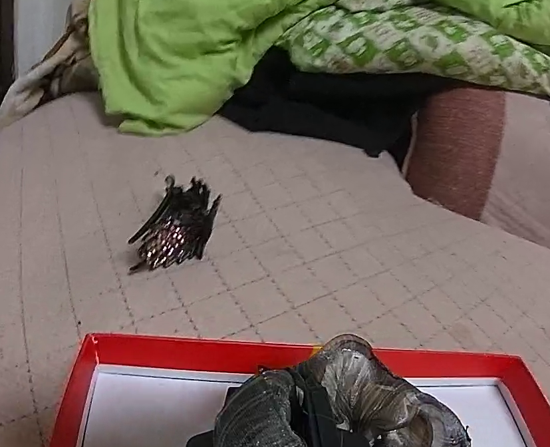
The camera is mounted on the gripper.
> If I'm looking through this camera, how far away is the grey shimmery scrunchie at (375, 422)? No need to be exact.
approximately 5 in
> Depth of the surface at (217, 249) minus depth of the surface at (427, 364)? No need to be exact.
approximately 4 in
> the depth at the surface at (403, 173)? No need to be exact.
approximately 22 in
> So how much further back is the surface at (299, 185) than the surface at (317, 293), then? No need to be exact.
approximately 5 in
> Between the surface at (440, 323) and the surface at (181, 96), which is at greater depth?
the surface at (181, 96)
